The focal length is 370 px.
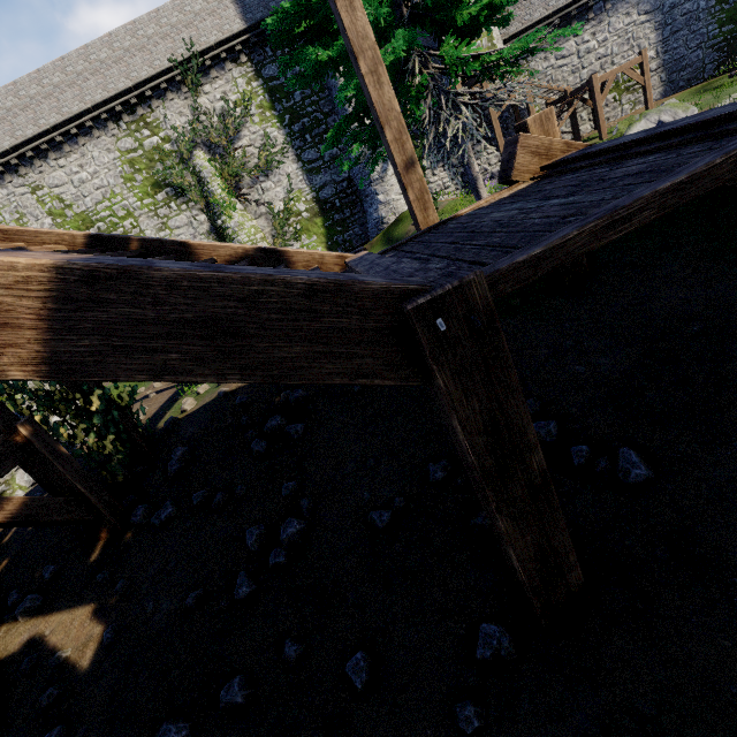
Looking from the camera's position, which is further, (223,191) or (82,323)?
(223,191)

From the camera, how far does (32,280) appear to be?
1.46 metres

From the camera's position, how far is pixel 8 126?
21.3m

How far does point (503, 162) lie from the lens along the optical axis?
15.5 feet

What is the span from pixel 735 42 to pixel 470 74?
99.6ft

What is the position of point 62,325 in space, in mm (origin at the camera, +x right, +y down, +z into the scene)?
(-1272, -180, 1533)

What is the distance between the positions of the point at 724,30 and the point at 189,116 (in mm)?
33802

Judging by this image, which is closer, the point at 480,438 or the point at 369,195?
the point at 480,438

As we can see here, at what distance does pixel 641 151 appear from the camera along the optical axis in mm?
3064

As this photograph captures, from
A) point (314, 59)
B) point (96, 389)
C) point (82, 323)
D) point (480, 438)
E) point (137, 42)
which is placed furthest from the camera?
point (137, 42)

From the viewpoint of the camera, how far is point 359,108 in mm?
7949

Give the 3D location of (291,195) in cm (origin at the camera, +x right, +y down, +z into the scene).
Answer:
(-527, -1193, 2536)

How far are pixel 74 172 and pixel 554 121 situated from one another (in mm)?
29118

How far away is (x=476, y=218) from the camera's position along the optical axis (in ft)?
12.9

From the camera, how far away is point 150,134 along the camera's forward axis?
22.9m

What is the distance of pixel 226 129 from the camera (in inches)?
914

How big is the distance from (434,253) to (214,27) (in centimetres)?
2769

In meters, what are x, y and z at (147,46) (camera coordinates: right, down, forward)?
(-12.64, -18.45, 21.12)

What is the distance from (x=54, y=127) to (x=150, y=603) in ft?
95.1

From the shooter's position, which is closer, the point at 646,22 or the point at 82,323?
the point at 82,323

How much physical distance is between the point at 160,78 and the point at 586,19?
1043 inches

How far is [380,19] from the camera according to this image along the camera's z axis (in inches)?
245

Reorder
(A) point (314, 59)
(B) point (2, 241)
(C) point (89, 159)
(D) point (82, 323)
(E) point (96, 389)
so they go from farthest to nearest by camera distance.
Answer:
(C) point (89, 159) > (A) point (314, 59) > (E) point (96, 389) > (B) point (2, 241) > (D) point (82, 323)
